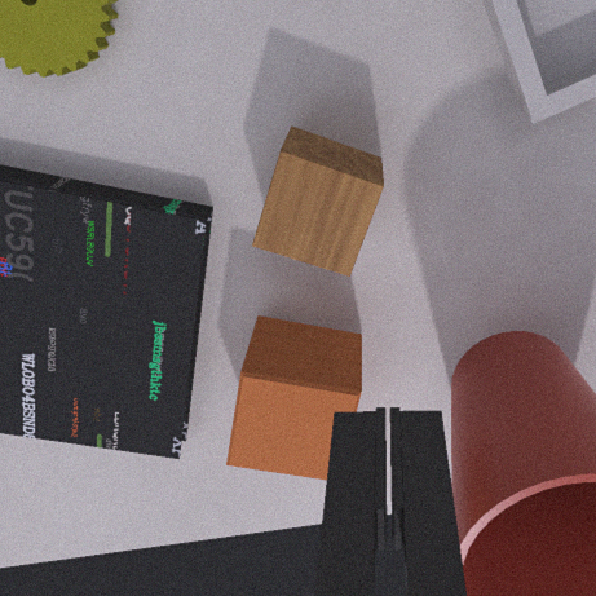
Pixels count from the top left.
Q: To get my fingers lined up with point (524, 380), which way and how far do I move sideways?
A: From here, 51 millimetres right.
Q: Check whether the end effector's approach axis comes within 27 millimetres of the cube at pixel (294, 396). (Y/N)
A: N.
Q: Q: in the gripper frame, how should the end effector translate to align with the block at pixel (319, 202)?
A: 22 millimetres left and 19 millimetres up.
